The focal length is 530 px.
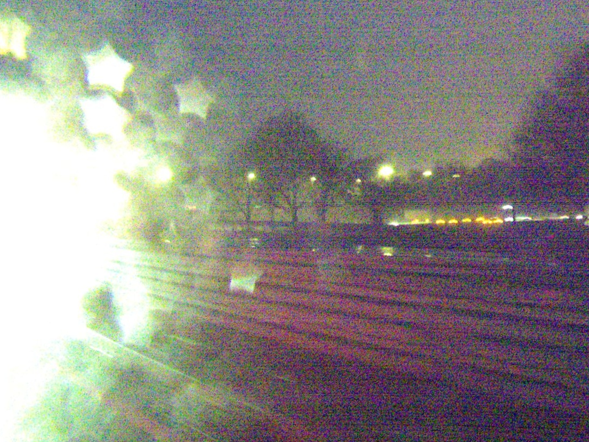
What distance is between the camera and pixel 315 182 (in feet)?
179

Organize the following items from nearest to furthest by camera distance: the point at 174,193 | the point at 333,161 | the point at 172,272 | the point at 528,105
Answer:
1. the point at 172,272
2. the point at 528,105
3. the point at 333,161
4. the point at 174,193

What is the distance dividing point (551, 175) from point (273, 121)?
35969 mm

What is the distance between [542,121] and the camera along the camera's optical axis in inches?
1012

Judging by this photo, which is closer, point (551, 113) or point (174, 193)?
point (551, 113)

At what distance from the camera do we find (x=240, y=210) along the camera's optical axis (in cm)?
6474

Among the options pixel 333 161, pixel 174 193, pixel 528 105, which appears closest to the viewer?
pixel 528 105

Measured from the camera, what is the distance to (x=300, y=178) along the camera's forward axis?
5716 cm

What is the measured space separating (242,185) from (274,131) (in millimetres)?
6661

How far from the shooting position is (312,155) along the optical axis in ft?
180

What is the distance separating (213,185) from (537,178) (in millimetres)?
43330

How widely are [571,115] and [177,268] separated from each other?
23696mm

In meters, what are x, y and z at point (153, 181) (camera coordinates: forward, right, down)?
(80.19, -20.51, -5.68)

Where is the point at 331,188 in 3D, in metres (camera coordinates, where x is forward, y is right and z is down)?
(55.06, 3.85, -3.27)

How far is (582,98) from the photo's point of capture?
24224mm

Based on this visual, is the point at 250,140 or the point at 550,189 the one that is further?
the point at 250,140

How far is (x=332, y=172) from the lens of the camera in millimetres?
58546

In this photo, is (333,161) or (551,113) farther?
(333,161)

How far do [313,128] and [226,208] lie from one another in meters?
14.6

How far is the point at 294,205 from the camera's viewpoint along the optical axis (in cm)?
5761

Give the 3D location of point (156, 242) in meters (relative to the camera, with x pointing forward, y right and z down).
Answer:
(6.34, -1.58, 0.24)

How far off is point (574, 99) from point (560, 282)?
25.3 meters

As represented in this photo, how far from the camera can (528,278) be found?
2781 mm
